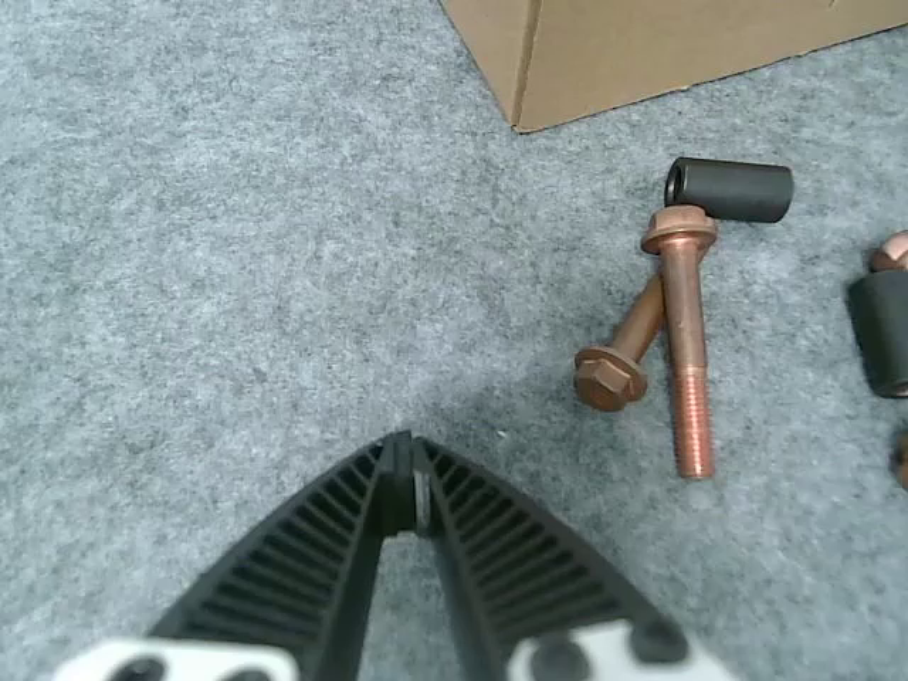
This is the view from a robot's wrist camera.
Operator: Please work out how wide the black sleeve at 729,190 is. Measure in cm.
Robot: About 1.8 cm across.
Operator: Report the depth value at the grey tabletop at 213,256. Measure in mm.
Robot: 196 mm, roughly.
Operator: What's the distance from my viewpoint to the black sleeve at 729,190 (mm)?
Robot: It's about 198 mm away.
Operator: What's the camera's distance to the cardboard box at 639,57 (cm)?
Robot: Roughly 19.8 cm.
